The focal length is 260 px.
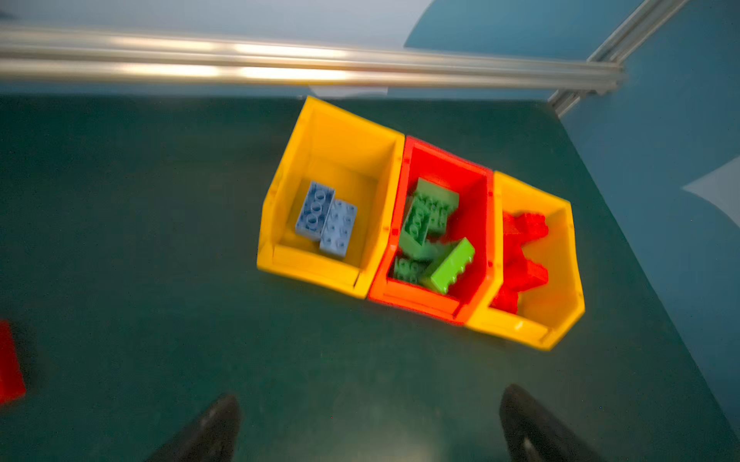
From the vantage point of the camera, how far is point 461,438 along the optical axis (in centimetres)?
29.3

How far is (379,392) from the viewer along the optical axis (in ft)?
0.94

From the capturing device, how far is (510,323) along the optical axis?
1.009 feet

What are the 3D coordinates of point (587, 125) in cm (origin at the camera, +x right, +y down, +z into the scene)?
(48.2, -26.1, 56.2)

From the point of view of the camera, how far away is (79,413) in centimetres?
21.9

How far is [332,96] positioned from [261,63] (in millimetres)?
127

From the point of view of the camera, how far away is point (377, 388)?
28.7 centimetres

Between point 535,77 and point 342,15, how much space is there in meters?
0.34

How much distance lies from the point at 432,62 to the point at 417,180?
0.17 m

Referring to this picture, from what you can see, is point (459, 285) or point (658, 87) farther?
point (658, 87)

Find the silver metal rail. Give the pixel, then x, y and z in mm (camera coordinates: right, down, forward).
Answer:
(280, 60), at (-98, -212, 303)

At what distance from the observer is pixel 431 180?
0.35 meters

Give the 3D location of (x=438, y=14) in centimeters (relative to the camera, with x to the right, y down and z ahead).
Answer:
(10.2, -31.1, 36.0)

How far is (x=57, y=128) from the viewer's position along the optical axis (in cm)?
28.7

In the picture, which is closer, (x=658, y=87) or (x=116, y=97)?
(x=116, y=97)

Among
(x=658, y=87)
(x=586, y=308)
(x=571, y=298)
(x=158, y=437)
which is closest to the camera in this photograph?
(x=158, y=437)

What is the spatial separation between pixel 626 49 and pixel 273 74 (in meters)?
0.64

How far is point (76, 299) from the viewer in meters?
0.24
